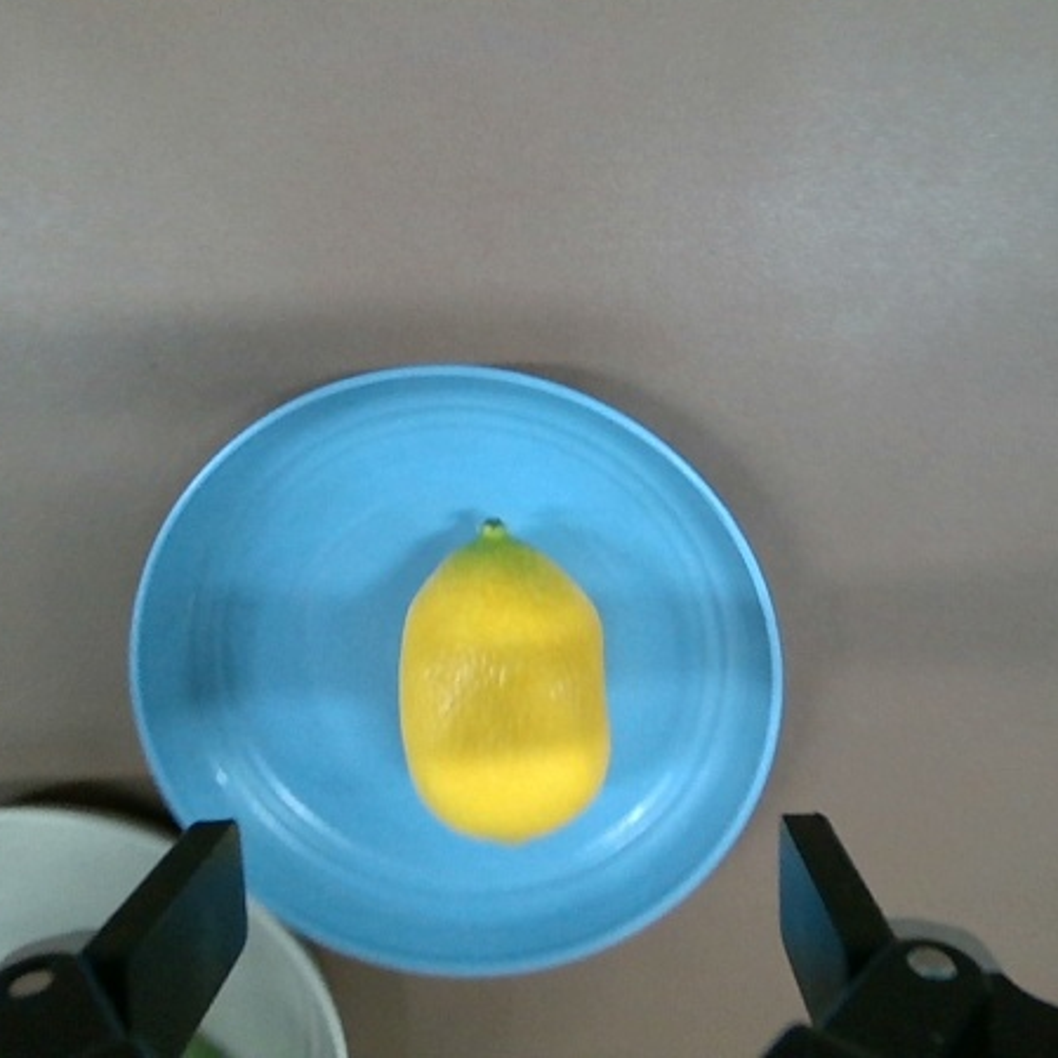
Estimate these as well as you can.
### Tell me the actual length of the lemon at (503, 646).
0.088 meters

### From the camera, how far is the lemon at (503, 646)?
0.234 meters

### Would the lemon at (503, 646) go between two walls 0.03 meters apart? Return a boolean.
false

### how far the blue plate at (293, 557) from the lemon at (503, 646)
0.085 meters

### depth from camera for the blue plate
0.280 meters

